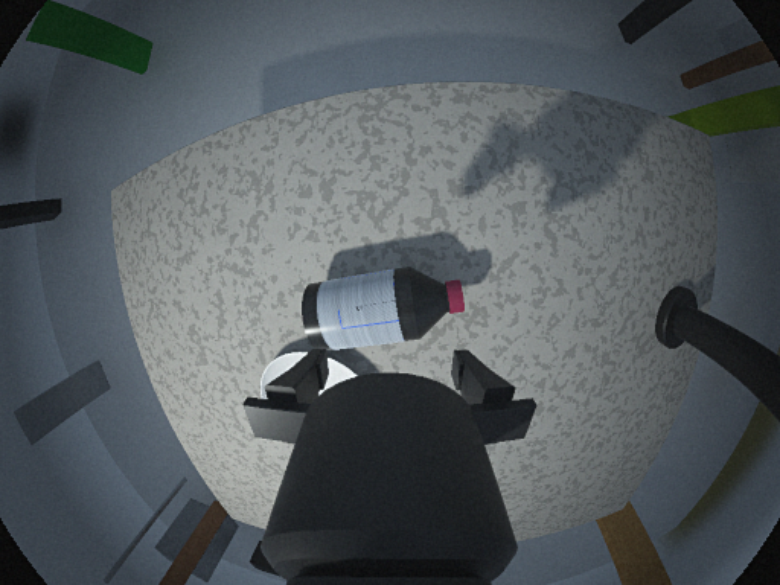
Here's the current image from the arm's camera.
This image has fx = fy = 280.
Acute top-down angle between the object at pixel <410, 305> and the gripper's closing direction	11°
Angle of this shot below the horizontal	74°
